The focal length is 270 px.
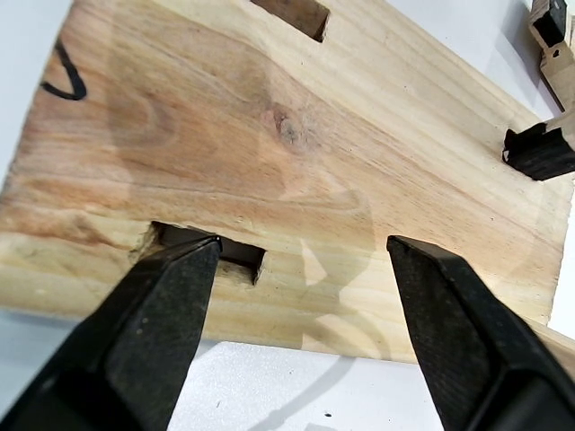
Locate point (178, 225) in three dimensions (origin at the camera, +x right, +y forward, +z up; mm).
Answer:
(-41, 95, 1)

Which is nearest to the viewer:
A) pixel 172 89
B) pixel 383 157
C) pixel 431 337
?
pixel 431 337

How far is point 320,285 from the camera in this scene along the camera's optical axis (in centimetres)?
11.5

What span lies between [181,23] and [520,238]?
8.02 inches

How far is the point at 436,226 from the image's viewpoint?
140 millimetres

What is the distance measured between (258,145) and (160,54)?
0.044 meters

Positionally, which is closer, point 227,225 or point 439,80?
point 227,225

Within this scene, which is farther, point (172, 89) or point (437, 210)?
point (437, 210)

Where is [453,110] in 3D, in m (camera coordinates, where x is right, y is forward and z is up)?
(0.086, 0.148, 0.064)

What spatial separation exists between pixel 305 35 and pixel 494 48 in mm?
171

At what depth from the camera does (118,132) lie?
0.292 ft

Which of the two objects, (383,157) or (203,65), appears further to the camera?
(383,157)

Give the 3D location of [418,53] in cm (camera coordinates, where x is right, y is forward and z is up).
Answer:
(6.3, 14.1, 9.1)

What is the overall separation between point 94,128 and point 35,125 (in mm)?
15

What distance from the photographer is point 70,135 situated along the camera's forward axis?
0.084 meters

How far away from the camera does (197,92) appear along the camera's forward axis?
99mm

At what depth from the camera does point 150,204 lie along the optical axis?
92 mm

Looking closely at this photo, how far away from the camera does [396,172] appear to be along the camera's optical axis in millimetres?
132

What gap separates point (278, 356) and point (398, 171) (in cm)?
10.3

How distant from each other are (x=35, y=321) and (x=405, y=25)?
204 mm

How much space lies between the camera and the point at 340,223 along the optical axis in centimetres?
11.9

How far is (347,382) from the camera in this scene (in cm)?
13.3

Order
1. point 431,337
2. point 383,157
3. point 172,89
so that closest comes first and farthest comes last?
point 431,337 < point 172,89 < point 383,157
